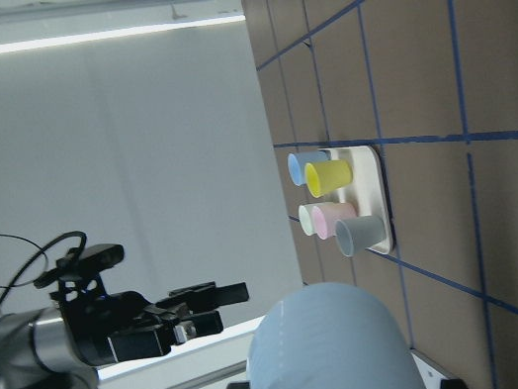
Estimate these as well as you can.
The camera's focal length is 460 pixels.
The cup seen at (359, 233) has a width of 6.1 centimeters.
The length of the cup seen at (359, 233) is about 10.2 centimeters.
